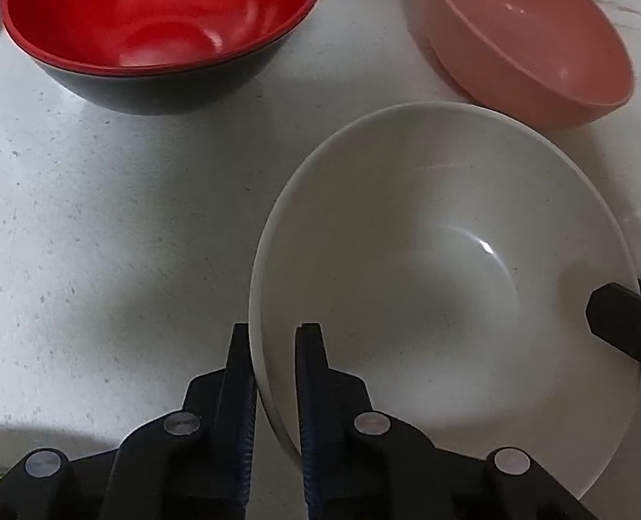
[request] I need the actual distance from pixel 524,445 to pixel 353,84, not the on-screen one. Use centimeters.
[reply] Approx. 17.5 centimetres.
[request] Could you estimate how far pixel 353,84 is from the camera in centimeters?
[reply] Approx. 20.9 centimetres.
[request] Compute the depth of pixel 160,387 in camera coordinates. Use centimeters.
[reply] Approx. 14.7 centimetres.
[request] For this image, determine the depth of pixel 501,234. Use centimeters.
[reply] Approx. 16.7 centimetres.
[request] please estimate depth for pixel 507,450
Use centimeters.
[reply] Approx. 7.5 centimetres.
